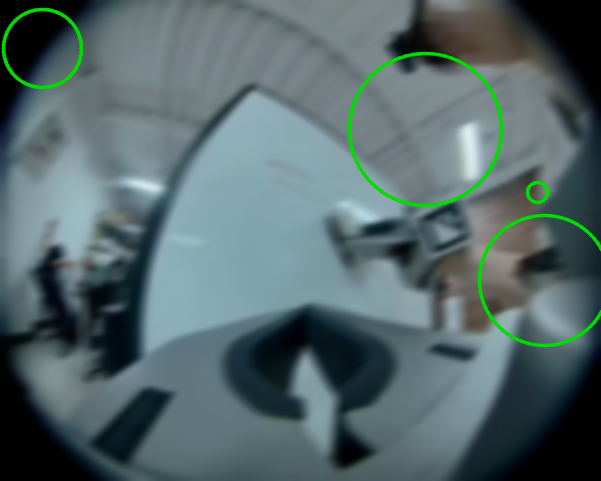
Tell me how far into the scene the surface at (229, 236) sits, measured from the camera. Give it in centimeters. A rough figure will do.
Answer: about 15 cm
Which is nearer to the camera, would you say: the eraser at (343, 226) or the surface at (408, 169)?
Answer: the eraser at (343, 226)
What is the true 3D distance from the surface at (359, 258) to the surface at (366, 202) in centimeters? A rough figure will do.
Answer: about 24 cm
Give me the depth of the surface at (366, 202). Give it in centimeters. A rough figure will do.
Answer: about 40 cm
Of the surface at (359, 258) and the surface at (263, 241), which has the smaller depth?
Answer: the surface at (263, 241)
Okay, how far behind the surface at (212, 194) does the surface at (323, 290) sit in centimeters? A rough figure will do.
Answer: about 5 cm
